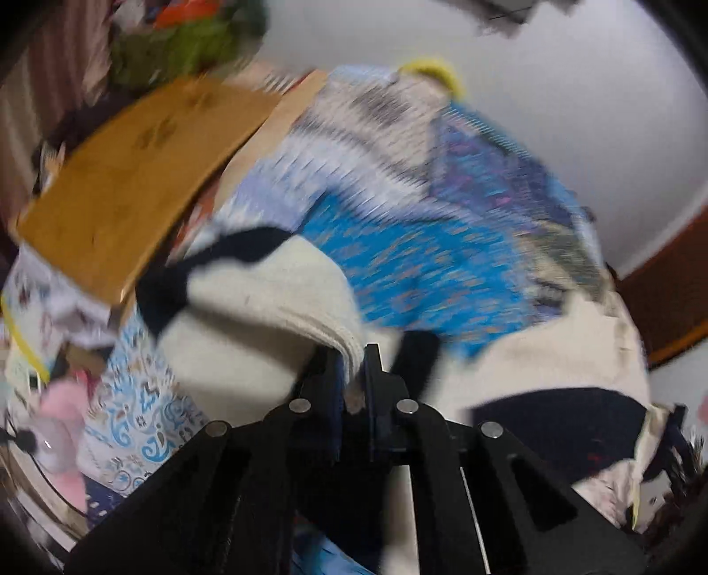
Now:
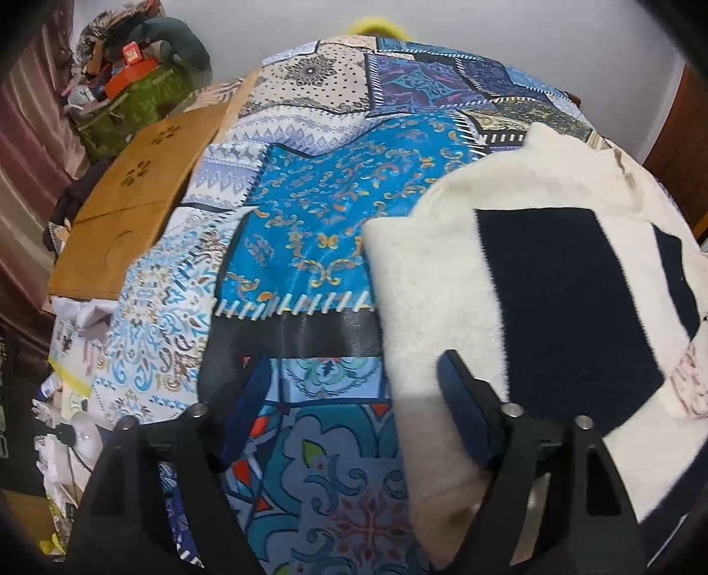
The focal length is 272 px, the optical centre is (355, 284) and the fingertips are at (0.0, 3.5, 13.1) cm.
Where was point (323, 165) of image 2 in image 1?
[374, 239]
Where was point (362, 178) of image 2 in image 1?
[427, 297]
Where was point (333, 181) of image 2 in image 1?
[389, 273]
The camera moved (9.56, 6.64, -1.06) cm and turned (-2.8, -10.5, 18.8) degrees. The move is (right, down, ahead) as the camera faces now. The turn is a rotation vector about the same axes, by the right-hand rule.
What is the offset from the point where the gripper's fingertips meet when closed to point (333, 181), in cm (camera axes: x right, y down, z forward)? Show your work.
In image 1: (389, 273)
Lens distortion: small
Without the rotation = (389, 273) rotated by (2.8, 10.5, -18.8) degrees = (433, 240)
Parallax in x = 433 - 333 = 100 px
Pixels from centre = 433 - 355 = 78 px
Depth = (focal length * move right - pixels from centre * move ahead) / parallax = (272 * 9.56 - 78 * (-1.06)) / 100 = (2600.32 - (-82.68)) / 100 = 2683 / 100 = 26.8 cm
Right of the camera ≈ -2.3 cm
Down from the camera ≈ -10.7 cm
From the fingertips = (right, down, depth) - fingertips = (-2.3, -10.7, 26.8) - (0.0, 3.5, 13.1) = (-2.3, -14.2, 13.7) cm
Between the fingers? no
